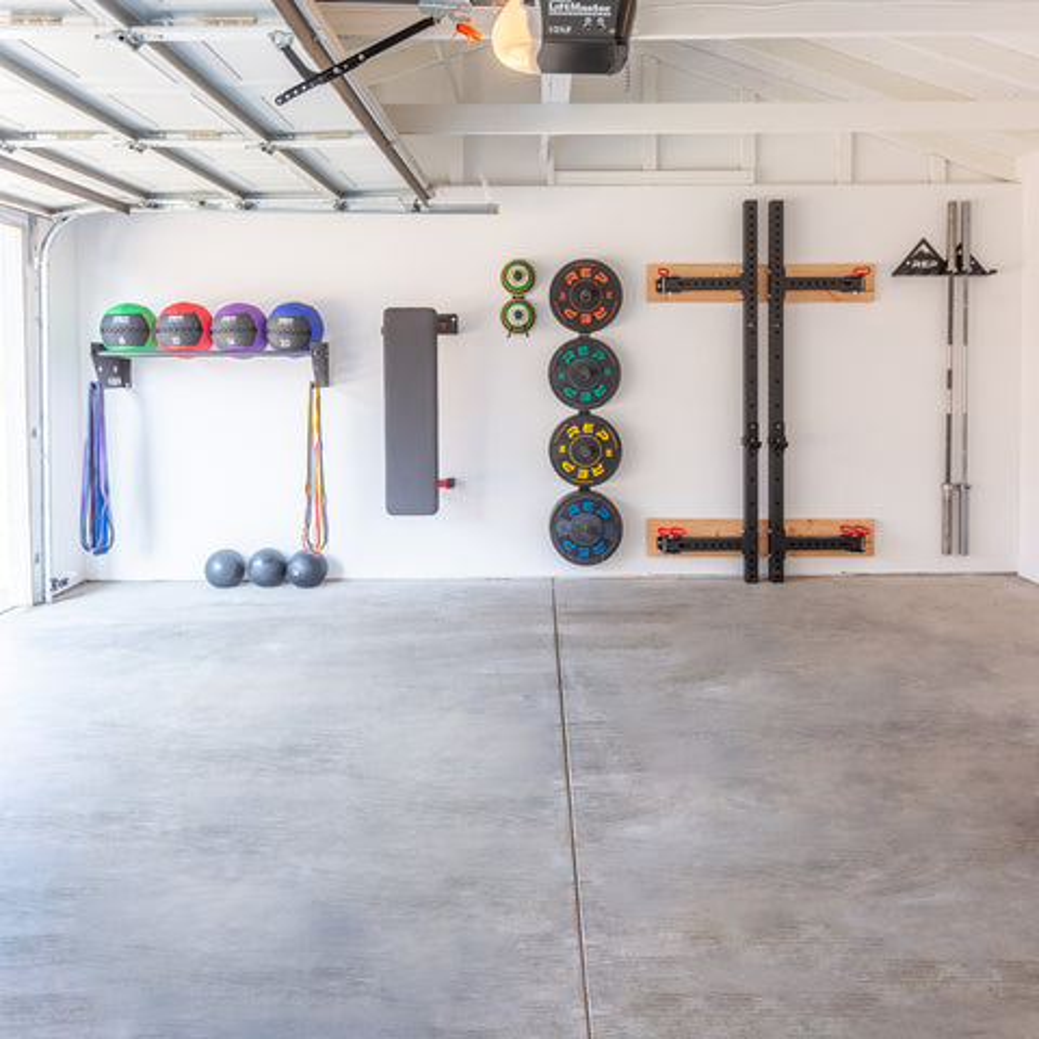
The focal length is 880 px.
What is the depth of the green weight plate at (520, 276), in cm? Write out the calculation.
Edges: (518, 259), (518, 297)
Physical size ≈ 25.6 cm
Apparent size = 297 − 259 = 38 px
Distance = focal length × physical size / apparent size = 880 × 25.6 / 38 = 592.8 cm
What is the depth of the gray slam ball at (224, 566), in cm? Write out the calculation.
Edges: (204, 568), (245, 568)
Physical size ≈ 28.1 cm
Apparent size = 245 − 204 = 41 px
Distance = focal length × physical size / apparent size = 880 × 28.1 / 41 = 603.1 cm
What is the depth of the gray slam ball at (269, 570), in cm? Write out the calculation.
Edges: (247, 567), (286, 567)
Physical size ≈ 26.6 cm
Apparent size = 286 − 247 = 39 px
Distance = focal length × physical size / apparent size = 880 × 26.6 / 39 = 600.2 cm
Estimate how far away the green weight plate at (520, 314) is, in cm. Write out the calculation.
Edges: (517, 297), (517, 335)
Physical size ≈ 25.4 cm
Apparent size = 335 − 297 = 38 px
Distance = focal length × physical size / apparent size = 880 × 25.4 / 38 = 588.2 cm
